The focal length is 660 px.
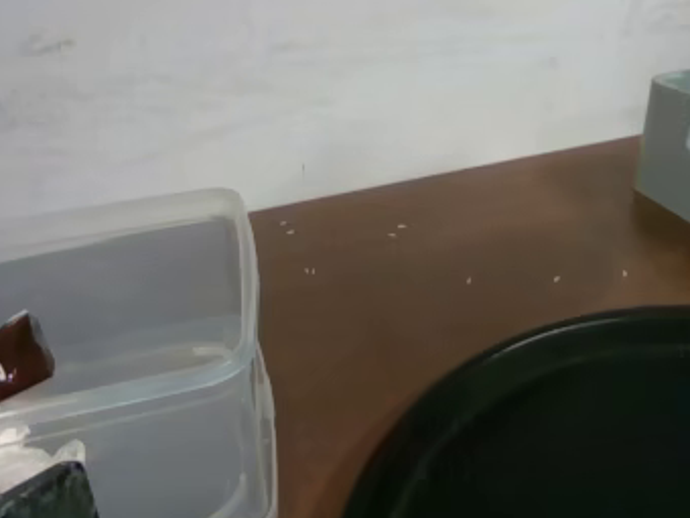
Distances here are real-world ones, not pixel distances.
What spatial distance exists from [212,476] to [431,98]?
1.501ft

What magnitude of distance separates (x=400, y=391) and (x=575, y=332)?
0.11m

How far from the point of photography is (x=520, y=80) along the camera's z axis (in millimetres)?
653

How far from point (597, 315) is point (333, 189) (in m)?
0.33

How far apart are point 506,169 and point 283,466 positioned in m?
0.43

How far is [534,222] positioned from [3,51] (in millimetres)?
444

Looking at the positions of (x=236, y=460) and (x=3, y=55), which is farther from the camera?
(x=3, y=55)

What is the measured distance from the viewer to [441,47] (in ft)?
2.03

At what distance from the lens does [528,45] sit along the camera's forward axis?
0.64 meters

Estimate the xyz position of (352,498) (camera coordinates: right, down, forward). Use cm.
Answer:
(0.4, 10.8, 29.9)

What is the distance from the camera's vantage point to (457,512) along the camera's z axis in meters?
0.30

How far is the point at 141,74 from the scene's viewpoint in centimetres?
56.5

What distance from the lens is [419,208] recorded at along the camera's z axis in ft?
2.00

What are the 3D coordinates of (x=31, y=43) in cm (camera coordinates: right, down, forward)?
(-23.9, -16.6, 53.5)

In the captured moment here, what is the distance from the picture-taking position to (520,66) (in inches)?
25.47

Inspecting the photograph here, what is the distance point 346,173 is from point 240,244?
314 millimetres

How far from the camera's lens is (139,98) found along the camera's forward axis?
0.57 m

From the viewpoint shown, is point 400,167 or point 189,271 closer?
point 189,271

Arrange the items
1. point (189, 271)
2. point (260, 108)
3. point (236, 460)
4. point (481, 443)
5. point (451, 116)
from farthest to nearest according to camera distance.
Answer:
point (451, 116) → point (260, 108) → point (189, 271) → point (481, 443) → point (236, 460)

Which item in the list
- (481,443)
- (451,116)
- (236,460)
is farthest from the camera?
(451,116)

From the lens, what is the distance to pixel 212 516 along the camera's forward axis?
291 mm

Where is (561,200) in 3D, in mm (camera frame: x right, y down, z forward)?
(199, -54, 589)
